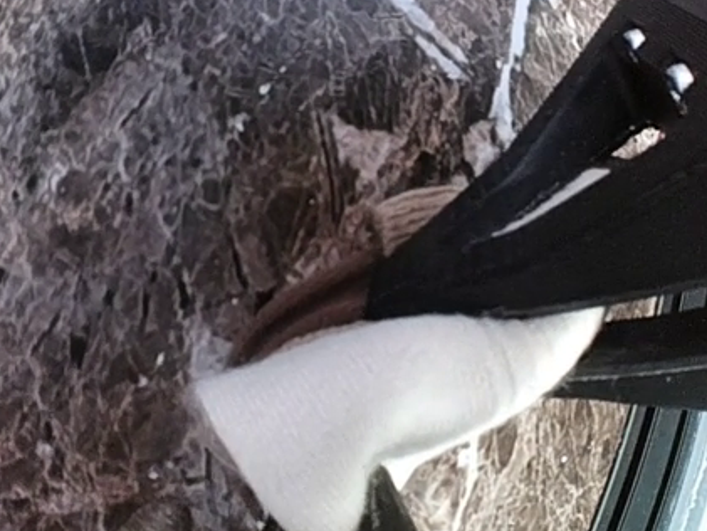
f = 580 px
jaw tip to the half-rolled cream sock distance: 2.6 cm
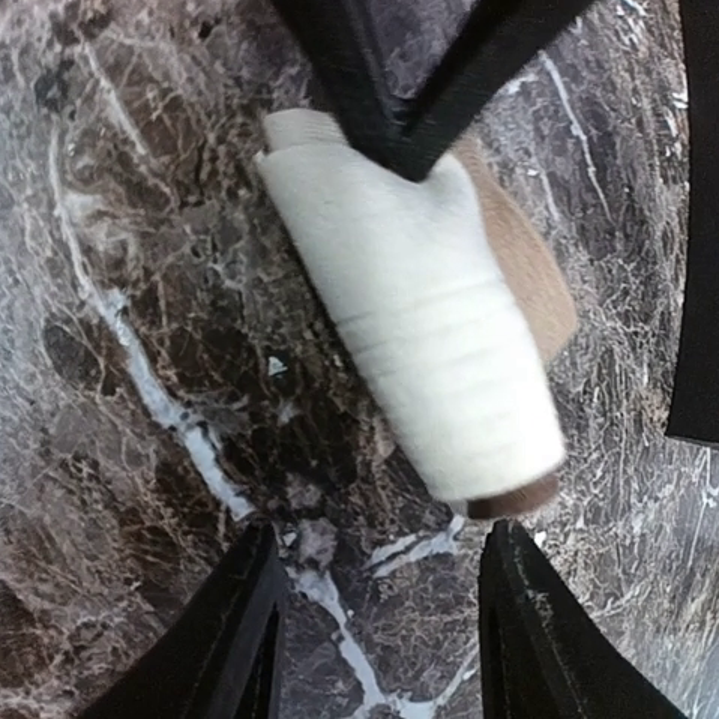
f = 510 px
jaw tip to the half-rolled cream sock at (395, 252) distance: 5.3 cm
